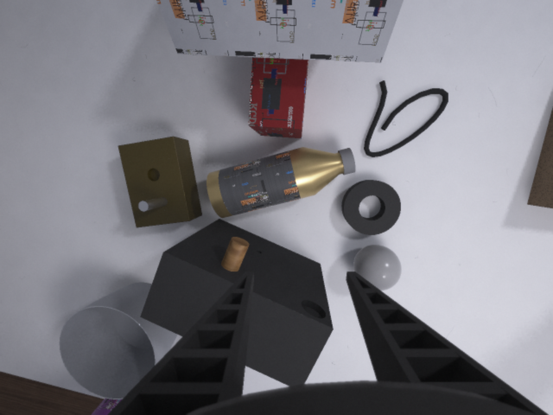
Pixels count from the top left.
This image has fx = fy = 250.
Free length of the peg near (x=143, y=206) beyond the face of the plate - 0.04 m
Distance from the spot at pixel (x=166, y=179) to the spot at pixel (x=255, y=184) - 0.12 m
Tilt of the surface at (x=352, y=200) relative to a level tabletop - 1°
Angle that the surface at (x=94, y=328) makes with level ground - 84°
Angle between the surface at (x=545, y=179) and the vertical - 0°
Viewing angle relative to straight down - 10°
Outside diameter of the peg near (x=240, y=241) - 0.02 m
